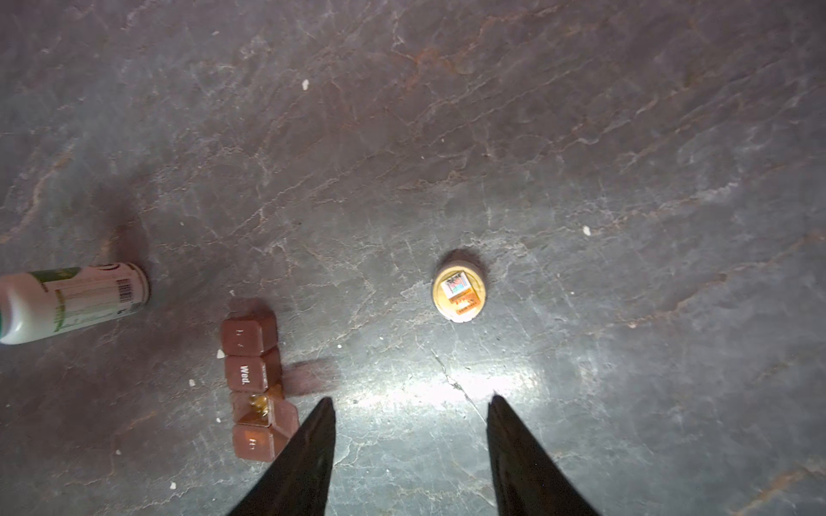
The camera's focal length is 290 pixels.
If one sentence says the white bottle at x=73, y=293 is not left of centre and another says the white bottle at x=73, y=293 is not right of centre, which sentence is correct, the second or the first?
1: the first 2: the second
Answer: 2
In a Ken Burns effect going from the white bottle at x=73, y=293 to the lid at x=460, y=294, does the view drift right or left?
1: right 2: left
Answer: 1
